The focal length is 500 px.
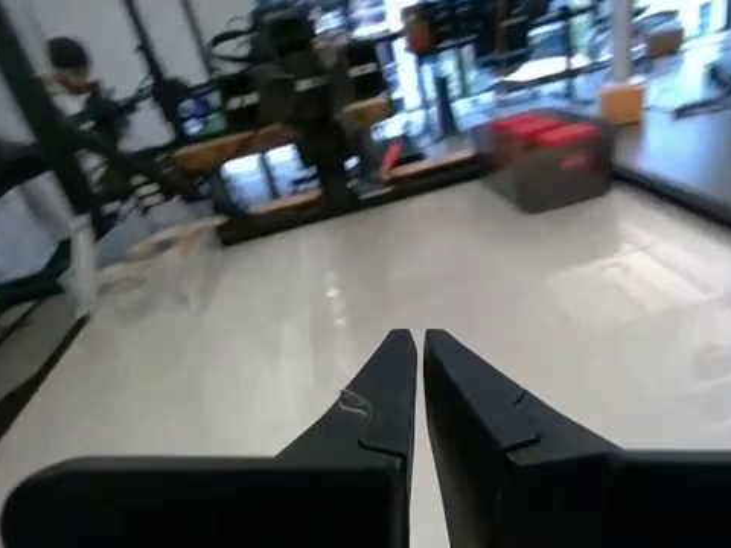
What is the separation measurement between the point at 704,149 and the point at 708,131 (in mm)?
340

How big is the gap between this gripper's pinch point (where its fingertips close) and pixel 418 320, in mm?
372

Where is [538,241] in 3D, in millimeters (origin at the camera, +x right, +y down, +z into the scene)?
(198, -37, 561)

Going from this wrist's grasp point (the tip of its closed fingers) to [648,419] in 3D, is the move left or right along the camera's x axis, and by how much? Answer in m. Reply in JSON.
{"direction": "right", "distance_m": 0.168}

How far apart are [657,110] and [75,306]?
4.16m

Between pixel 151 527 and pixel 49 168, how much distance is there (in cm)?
80.6

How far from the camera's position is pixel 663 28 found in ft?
12.63

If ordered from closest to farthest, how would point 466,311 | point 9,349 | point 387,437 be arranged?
point 387,437, point 466,311, point 9,349

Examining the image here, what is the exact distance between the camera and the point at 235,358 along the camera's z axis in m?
0.50

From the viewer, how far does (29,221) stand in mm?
3410

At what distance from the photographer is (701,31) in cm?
381.9

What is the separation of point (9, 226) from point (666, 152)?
4.14m

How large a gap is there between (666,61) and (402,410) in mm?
4907

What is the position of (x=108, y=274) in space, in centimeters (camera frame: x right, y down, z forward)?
(-31.4, 0.1, 61.6)

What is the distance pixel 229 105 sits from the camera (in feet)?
1.81

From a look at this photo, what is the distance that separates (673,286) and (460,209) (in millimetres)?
326

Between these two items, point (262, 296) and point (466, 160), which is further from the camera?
point (466, 160)

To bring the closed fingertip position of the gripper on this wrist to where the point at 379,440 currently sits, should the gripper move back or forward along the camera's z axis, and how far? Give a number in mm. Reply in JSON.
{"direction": "back", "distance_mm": 47}

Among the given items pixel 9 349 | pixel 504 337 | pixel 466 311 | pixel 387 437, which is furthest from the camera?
pixel 9 349

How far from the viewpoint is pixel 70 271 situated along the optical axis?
2.328 feet

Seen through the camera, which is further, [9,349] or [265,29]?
[9,349]

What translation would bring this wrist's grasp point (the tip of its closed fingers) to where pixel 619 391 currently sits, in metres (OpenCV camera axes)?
(0.162, 0.064, 0.230)

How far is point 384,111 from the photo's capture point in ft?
1.93

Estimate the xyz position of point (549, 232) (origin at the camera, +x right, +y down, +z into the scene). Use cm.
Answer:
(21.5, -4.9, 57.4)

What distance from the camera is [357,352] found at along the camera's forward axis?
1.496ft

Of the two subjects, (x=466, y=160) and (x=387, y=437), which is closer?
(x=387, y=437)

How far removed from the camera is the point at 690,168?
105.74 inches
